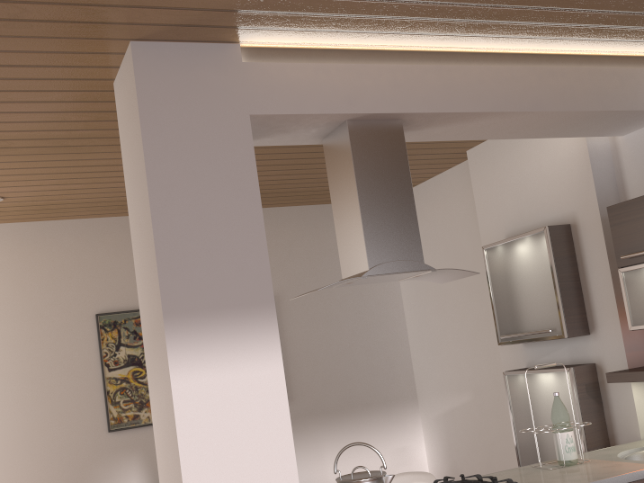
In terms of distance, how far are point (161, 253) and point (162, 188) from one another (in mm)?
225

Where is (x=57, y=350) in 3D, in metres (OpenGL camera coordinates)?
(-1.77, -0.73, -5.27)

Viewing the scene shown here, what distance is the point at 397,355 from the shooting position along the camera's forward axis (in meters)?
6.24

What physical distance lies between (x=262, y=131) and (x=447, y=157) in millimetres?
2376

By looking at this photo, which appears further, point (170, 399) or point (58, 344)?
point (58, 344)

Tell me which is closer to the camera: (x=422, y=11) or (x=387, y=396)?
(x=422, y=11)

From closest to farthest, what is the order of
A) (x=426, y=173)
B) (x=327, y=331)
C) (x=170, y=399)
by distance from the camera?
(x=170, y=399) → (x=426, y=173) → (x=327, y=331)

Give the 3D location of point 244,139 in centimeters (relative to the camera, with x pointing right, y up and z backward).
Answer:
(-28, 37, -288)

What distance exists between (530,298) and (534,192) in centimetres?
62

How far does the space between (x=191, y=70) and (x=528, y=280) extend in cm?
239

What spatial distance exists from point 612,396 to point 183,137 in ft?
8.67

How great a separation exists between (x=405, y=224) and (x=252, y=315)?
77 cm

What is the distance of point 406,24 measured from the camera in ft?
9.83

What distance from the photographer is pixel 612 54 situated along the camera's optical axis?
145 inches

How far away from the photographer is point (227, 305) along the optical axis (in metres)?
2.74

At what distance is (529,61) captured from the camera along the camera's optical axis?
350 centimetres

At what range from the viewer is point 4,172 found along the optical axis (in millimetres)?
4125

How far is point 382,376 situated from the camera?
616 cm

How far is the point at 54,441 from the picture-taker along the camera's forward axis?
516 cm

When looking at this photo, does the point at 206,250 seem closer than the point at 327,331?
Yes

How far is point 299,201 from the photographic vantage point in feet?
19.6

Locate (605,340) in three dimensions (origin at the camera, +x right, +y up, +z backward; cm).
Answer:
(146, -51, -413)

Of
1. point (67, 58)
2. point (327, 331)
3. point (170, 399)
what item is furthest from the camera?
point (327, 331)
